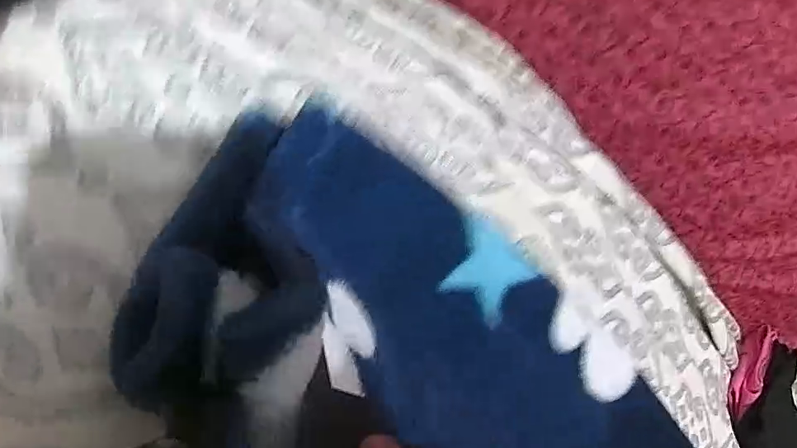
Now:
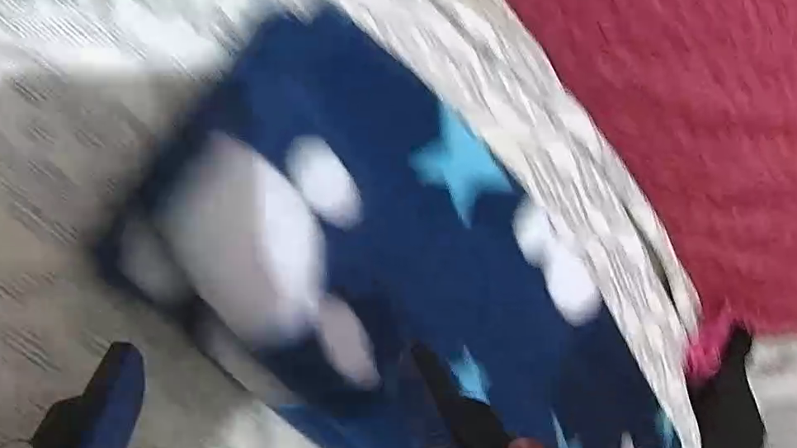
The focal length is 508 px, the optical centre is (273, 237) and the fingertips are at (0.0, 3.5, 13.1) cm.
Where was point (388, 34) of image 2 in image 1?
[388, 117]
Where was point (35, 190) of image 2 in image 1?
out of view
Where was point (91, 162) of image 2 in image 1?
[57, 319]
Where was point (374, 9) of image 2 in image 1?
[371, 87]
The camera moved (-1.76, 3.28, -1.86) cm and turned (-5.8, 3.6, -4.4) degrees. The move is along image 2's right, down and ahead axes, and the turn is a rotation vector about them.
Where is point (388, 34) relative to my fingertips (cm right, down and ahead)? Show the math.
Same point in image 1: (388, 117)
Lens distortion: too large to triangulate
Depth ≈ 30.5 cm
Right of the camera ≈ 7.4 cm
Down from the camera ≈ -13.2 cm
From the fingertips = (right, down, depth) − fingertips = (7.4, -13.2, 30.5) − (0.0, 3.5, 13.1) = (7.4, -16.7, 17.4) cm
Would the fingertips close on that exact spot? no
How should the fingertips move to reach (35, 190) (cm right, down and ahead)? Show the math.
Same point in image 1: out of view, so can't triangulate
Depth ≈ 15.0 cm
Right of the camera ≈ -7.6 cm
Down from the camera ≈ -1.5 cm
From the fingertips = (right, down, depth) − fingertips = (-7.6, -1.5, 15.0) − (0.0, 3.5, 13.1) = (-7.6, -5.0, 1.9) cm
Would the fingertips close on that exact spot? no
